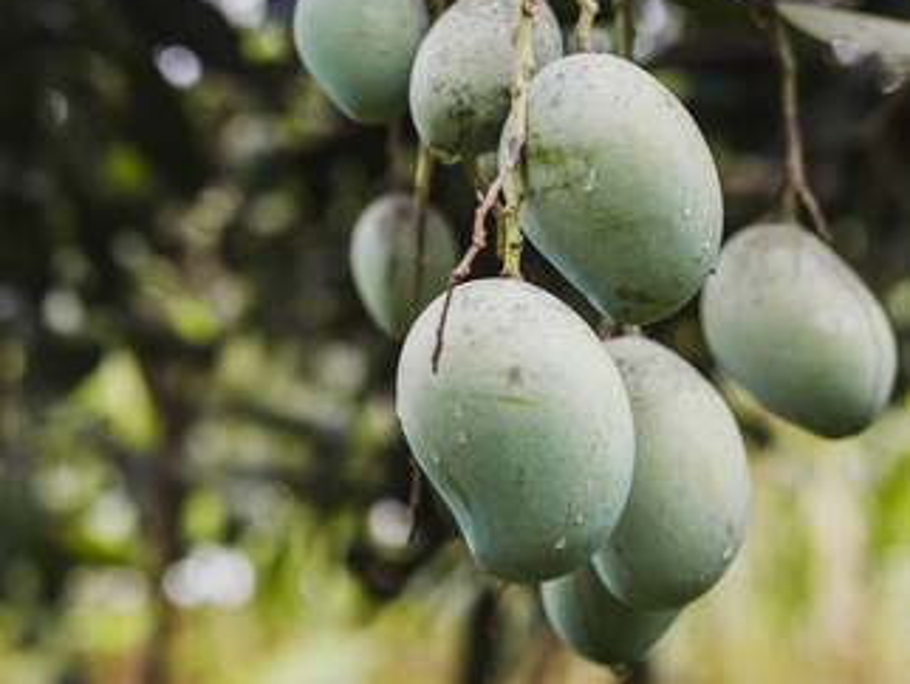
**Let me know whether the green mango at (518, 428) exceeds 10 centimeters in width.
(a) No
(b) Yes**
a

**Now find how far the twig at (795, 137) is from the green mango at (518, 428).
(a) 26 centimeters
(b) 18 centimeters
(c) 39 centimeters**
a

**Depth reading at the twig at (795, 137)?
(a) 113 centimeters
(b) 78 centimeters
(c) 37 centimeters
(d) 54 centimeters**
b

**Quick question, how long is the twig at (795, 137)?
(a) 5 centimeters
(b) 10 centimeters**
b

